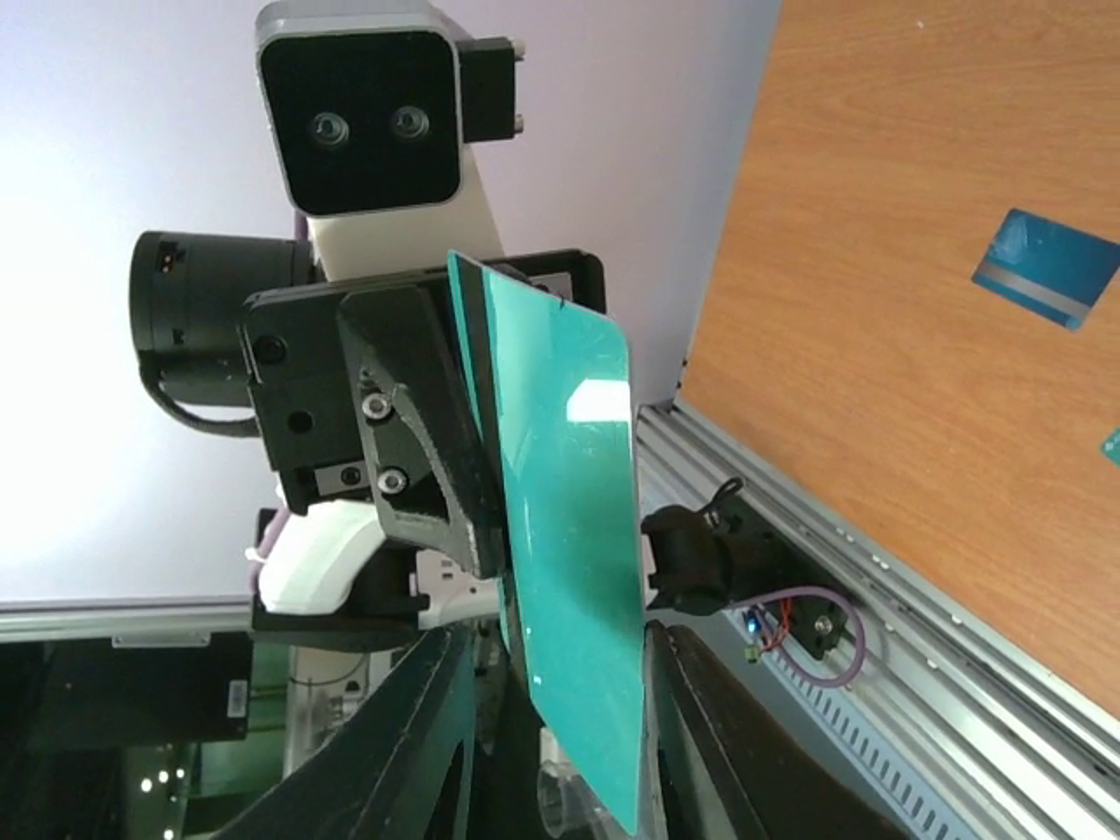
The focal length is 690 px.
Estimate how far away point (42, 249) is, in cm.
59.8
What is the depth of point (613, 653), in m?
0.096
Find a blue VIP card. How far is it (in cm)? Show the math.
Position in the image: (1047, 266)
Endpoints: (996, 237), (1103, 291)
Size in pixels = √((1103 - 996)² + (291 - 237)²) = 120 px
Actual size ≈ 7.8 cm
Depth = focal length · actual size / size in pixels = 690 · 7.8 / 120 = 44.9 cm
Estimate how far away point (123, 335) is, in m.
0.648
